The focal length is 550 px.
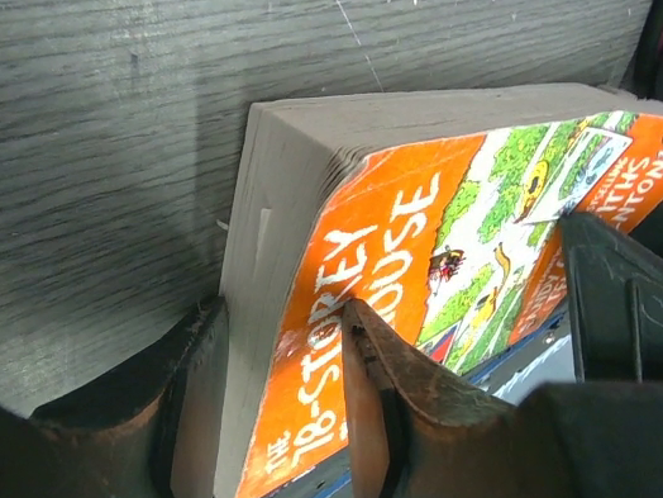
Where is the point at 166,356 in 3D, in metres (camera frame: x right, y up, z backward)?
(-0.029, -0.019, -0.094)

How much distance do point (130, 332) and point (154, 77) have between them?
6.5 cm

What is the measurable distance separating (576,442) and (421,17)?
129 mm

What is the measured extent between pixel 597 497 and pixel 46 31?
0.302 feet

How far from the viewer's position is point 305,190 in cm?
11.4

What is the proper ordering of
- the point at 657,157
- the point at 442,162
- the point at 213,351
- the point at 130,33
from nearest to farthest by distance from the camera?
the point at 130,33, the point at 213,351, the point at 442,162, the point at 657,157

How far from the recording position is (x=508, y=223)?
189mm

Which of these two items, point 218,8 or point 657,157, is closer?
point 218,8

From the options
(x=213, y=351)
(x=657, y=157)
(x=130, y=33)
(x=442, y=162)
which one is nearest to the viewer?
(x=130, y=33)

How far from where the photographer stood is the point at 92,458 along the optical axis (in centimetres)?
4.8

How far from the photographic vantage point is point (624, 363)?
24.3 cm

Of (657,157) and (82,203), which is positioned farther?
(657,157)

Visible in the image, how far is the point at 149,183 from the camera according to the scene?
112 millimetres

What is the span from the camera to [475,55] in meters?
0.167

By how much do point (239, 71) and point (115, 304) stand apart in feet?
0.198

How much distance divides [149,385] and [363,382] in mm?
36

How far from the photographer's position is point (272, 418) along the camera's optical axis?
0.153m

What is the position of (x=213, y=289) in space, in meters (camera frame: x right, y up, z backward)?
(-0.032, -0.011, -0.146)

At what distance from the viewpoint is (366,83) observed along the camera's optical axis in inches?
5.54

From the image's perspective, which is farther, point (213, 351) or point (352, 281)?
point (352, 281)

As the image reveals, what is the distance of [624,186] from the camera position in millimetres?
235

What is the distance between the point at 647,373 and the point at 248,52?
0.219 metres

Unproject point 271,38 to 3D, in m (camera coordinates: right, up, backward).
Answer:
(-0.013, 0.044, -0.113)
